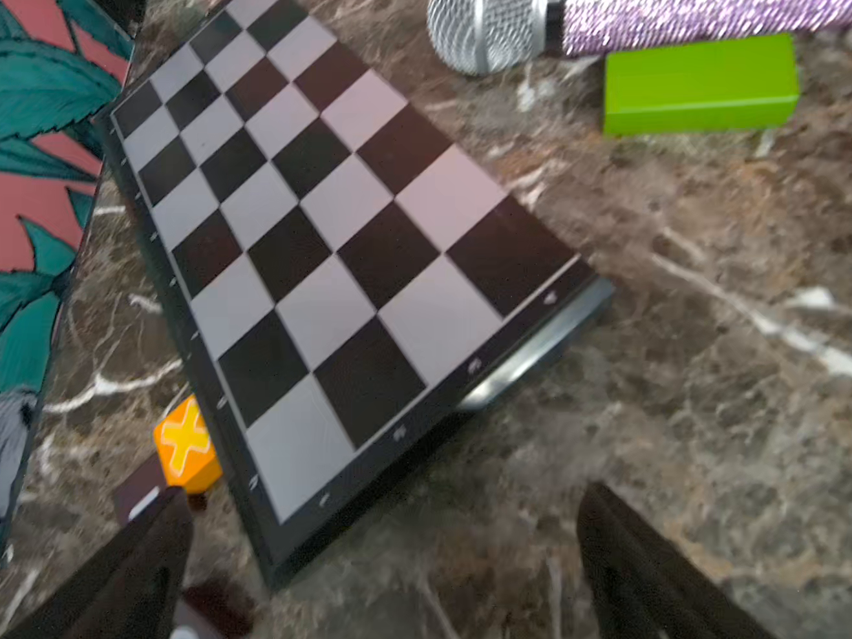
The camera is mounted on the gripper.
The distance between the camera and the green block at (714,85) comes out to 15.9 cm.
The width across the green block at (714,85) works out to 3.1 cm.
